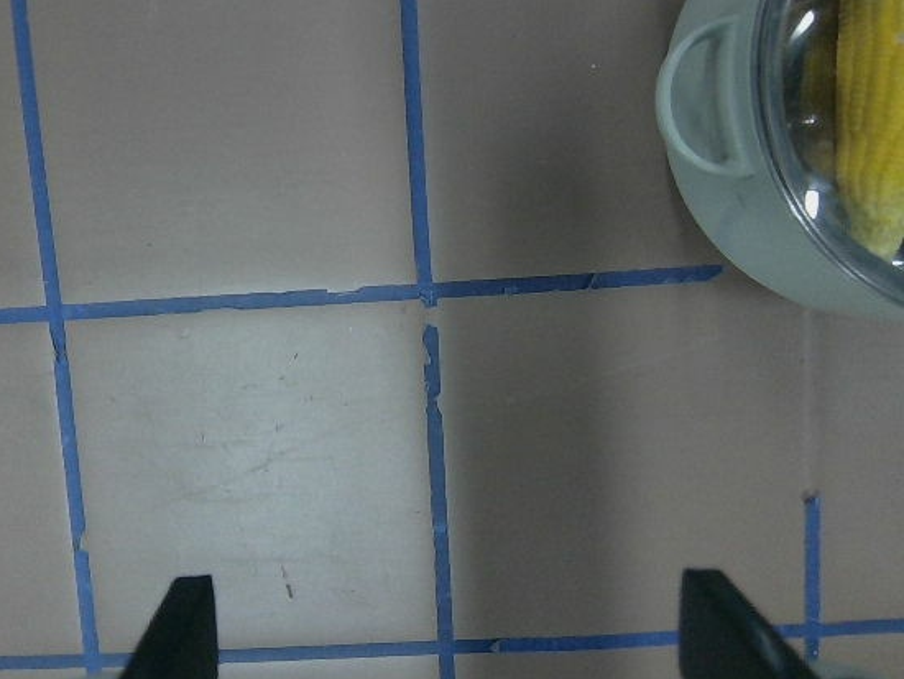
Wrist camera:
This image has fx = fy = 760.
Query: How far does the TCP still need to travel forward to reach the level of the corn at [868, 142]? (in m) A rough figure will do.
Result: 0.24 m
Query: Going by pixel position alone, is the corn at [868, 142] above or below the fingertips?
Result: Above
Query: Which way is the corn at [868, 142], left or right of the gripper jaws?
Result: Right
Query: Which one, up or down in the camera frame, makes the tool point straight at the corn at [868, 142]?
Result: Up
